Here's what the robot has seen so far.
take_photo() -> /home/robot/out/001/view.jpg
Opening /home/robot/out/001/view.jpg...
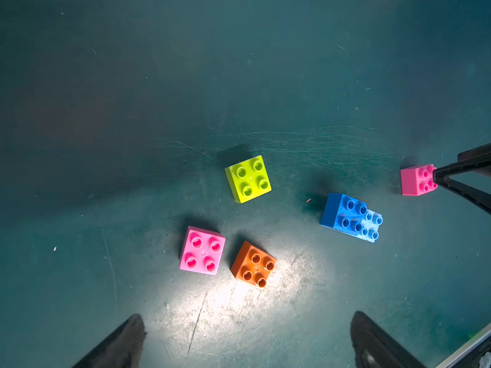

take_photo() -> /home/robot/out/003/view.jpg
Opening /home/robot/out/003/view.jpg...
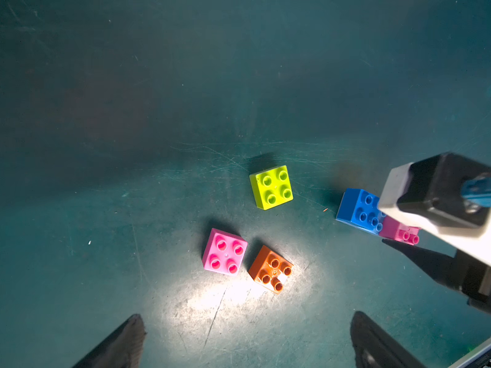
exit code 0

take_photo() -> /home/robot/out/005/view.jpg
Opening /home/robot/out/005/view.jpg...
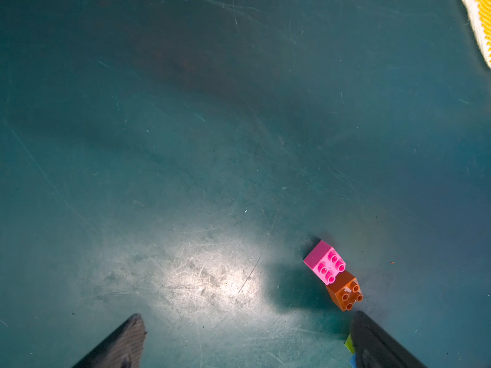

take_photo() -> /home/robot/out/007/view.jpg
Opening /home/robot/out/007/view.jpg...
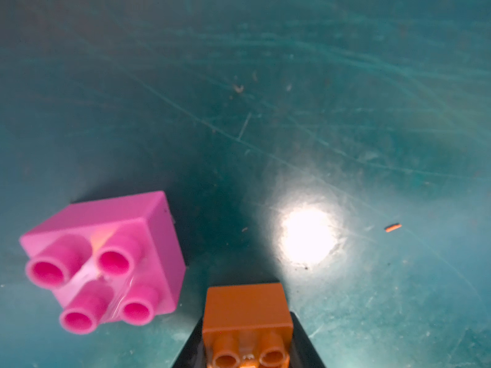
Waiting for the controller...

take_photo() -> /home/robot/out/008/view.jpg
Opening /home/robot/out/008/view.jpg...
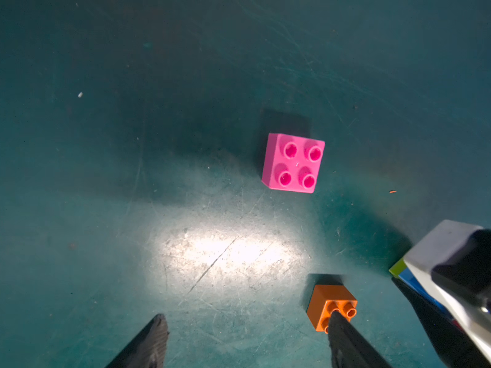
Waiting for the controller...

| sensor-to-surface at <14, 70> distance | 107 millimetres |
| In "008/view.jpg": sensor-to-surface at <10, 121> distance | 112 millimetres |
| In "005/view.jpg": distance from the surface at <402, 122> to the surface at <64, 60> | 308 millimetres |
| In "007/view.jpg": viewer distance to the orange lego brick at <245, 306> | 77 millimetres |
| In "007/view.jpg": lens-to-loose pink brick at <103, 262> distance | 54 millimetres |
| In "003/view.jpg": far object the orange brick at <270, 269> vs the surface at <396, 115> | The surface at <396, 115> |
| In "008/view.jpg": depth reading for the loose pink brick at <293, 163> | 128 millimetres |
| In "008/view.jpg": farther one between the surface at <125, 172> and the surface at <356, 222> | The surface at <356, 222> |
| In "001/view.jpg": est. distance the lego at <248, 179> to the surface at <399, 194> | 209 millimetres |
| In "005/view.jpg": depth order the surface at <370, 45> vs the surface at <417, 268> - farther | The surface at <417, 268> |
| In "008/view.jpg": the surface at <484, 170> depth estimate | 181 millimetres |
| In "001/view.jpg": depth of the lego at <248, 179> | 179 millimetres |
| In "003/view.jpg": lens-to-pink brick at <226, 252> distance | 180 millimetres |
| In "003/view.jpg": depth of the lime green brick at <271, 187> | 187 millimetres |
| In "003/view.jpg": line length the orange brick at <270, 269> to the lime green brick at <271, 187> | 74 millimetres |
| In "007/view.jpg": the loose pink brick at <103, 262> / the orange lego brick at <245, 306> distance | 50 millimetres |
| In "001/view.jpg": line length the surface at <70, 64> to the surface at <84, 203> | 95 millimetres |
